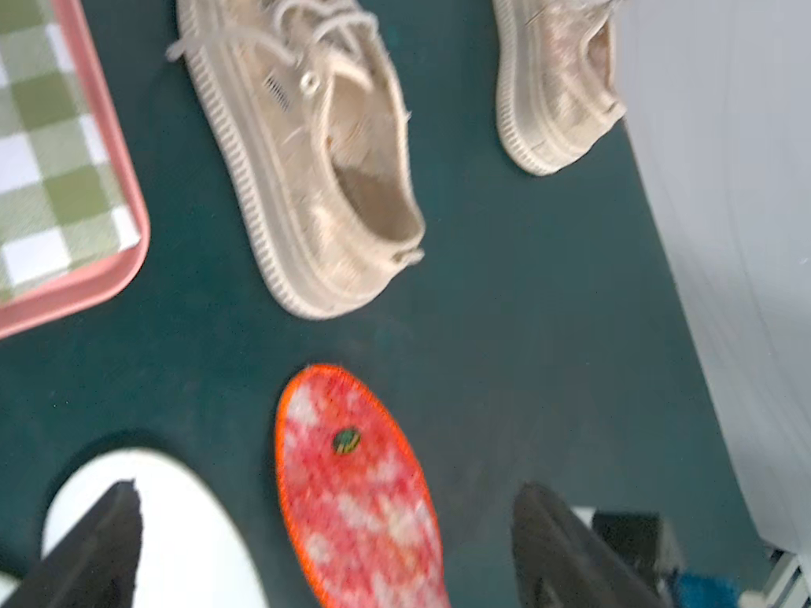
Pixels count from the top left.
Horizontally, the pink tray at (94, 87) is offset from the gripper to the left.
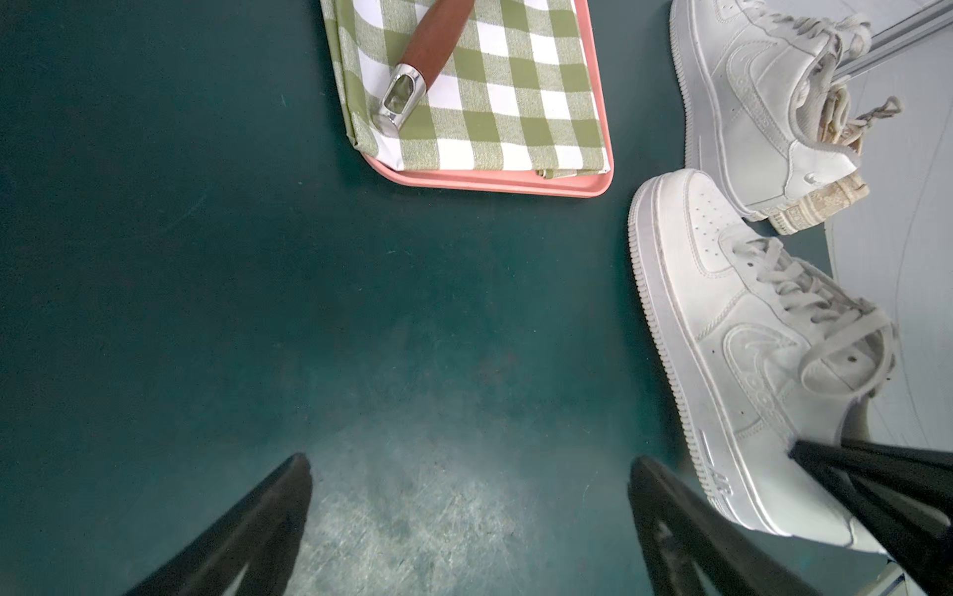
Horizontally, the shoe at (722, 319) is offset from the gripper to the right.
